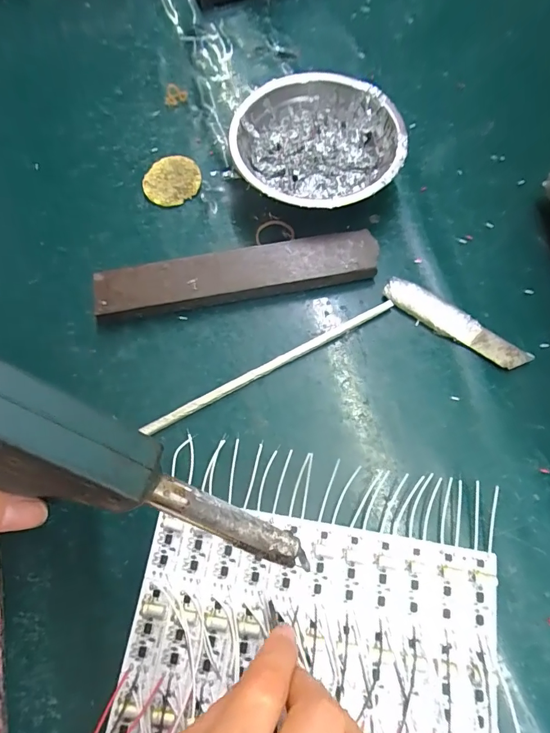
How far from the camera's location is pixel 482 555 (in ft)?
0.79

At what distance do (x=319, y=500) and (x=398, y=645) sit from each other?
85 mm

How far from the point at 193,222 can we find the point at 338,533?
24.7cm

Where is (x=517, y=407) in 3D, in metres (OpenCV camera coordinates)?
(0.157, 0.027, 0.271)

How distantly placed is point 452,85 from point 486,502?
0.35 m

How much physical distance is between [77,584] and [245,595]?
98 mm

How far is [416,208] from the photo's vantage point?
32.2cm

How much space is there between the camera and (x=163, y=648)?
0.746 feet

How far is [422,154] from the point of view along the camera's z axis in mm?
338

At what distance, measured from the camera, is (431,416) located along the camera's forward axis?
270 mm

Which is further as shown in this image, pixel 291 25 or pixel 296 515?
pixel 291 25

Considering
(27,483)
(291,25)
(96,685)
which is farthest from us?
(291,25)

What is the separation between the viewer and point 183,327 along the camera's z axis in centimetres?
29.7

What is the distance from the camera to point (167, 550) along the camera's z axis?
24.4cm

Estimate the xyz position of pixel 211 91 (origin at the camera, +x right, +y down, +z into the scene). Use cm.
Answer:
(-5.6, -24.5, 37.1)

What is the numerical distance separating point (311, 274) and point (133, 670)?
257 mm

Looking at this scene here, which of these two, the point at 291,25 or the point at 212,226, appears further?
the point at 291,25

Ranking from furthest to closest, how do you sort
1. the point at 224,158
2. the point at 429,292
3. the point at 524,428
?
the point at 224,158, the point at 429,292, the point at 524,428

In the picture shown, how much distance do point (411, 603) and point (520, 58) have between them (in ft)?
1.40

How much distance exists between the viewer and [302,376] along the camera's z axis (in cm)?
28.0

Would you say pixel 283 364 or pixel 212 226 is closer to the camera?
pixel 283 364

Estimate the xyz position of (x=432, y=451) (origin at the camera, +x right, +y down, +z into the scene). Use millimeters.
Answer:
(100, 53, 263)

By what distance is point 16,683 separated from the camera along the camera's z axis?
22.3 cm
